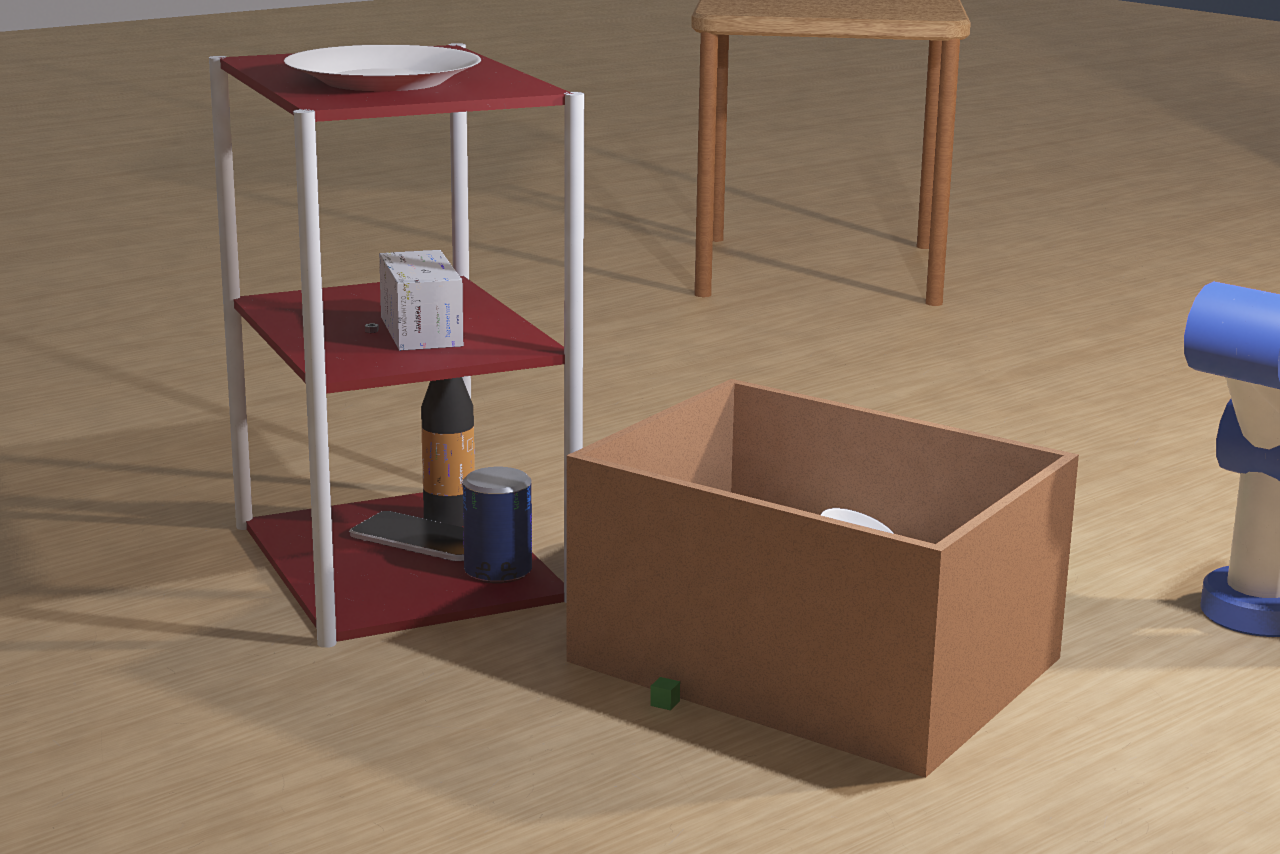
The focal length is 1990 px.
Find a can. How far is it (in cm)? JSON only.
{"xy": [497, 524], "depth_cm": 211.7}
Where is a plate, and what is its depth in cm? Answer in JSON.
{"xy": [382, 65], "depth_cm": 205.9}
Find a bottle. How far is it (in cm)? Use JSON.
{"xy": [446, 449], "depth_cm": 225.8}
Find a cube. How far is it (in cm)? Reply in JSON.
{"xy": [665, 693], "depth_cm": 189.1}
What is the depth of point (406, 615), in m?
2.064
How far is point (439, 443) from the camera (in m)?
2.257
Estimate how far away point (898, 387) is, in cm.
283.9
